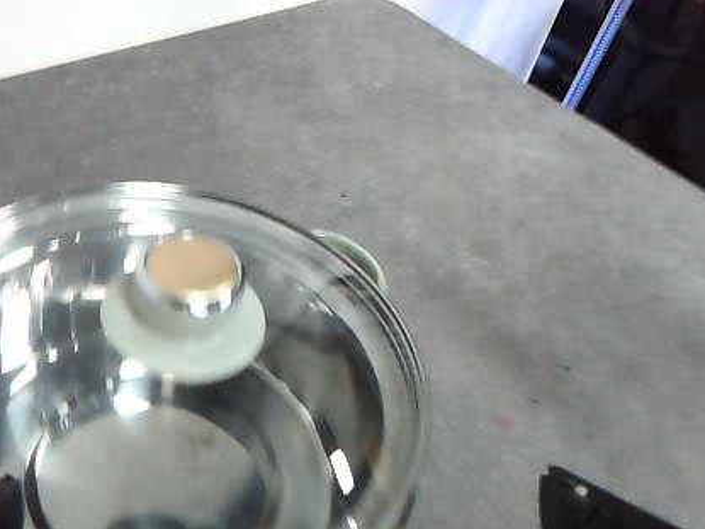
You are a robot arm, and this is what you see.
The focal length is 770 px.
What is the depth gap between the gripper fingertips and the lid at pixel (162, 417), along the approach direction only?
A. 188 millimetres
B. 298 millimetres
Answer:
B. 298 millimetres
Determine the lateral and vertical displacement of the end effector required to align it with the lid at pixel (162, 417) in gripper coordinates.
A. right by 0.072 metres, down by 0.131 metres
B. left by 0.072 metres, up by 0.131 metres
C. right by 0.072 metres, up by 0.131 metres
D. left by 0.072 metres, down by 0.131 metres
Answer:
D. left by 0.072 metres, down by 0.131 metres
